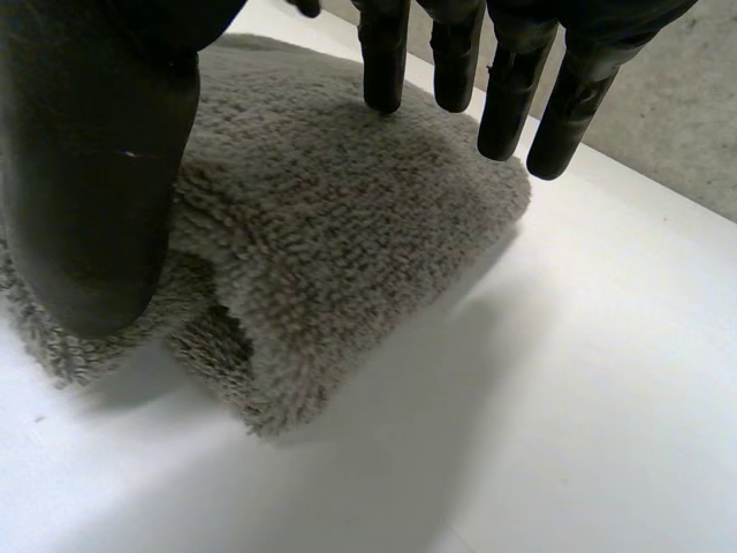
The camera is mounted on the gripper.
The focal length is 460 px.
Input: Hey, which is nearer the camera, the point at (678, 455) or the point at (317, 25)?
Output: The point at (678, 455).
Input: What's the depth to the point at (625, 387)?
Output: 24.3 cm.
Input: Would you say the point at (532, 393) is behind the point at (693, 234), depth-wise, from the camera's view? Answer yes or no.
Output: No.
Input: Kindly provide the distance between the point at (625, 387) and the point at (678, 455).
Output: 3.8 cm.
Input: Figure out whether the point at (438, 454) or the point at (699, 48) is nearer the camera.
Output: The point at (438, 454).
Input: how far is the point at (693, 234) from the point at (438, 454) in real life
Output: 36.9 cm.
